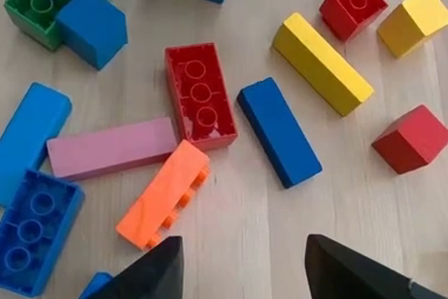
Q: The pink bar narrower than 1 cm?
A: no
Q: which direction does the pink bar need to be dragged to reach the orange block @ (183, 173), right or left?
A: right
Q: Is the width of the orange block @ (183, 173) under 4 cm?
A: yes
